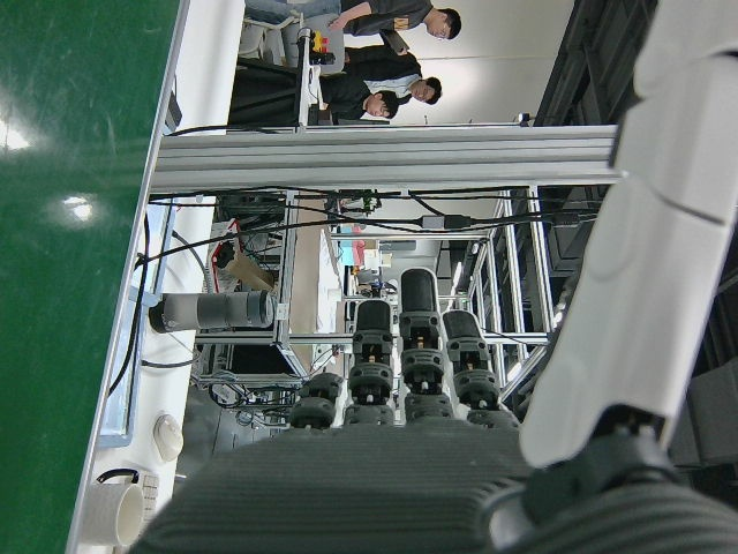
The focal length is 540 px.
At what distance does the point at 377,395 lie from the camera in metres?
0.213

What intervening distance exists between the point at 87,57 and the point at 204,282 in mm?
934

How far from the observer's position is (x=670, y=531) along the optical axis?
0.224ft

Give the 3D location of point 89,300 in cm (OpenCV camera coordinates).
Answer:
(-18.5, 1.3, 35.1)

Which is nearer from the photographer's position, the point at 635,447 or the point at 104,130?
the point at 635,447

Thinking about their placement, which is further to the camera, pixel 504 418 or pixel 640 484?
pixel 504 418

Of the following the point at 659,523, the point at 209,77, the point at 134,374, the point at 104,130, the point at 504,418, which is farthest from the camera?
the point at 209,77

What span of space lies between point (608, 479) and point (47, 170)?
33.5 centimetres

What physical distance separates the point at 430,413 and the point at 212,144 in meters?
0.478

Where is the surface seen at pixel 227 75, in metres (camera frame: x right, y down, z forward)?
(-0.405, -0.582, 1.515)

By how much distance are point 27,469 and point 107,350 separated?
99 millimetres

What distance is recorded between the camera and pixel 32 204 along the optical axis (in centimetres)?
29.6

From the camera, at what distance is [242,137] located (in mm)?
605

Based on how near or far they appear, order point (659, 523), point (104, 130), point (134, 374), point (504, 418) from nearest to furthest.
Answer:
point (659, 523), point (504, 418), point (104, 130), point (134, 374)

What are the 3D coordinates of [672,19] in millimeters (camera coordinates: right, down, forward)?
(50, -44, 89)

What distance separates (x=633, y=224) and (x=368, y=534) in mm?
64

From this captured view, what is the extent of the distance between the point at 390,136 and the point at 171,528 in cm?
55.0

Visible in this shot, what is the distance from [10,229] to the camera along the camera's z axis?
27.8cm

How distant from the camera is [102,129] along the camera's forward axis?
1.214 ft

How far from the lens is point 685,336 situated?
0.291ft

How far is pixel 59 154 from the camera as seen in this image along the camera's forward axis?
0.320 metres

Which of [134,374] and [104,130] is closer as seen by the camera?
[104,130]

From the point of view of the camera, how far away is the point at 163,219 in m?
0.903
